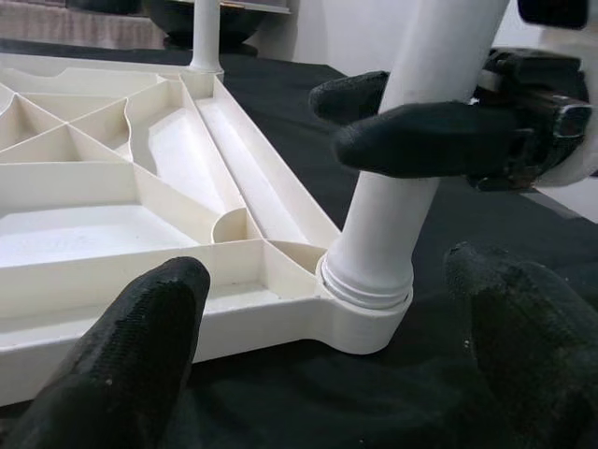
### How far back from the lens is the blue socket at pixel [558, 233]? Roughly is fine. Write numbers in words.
Blue socket not visible

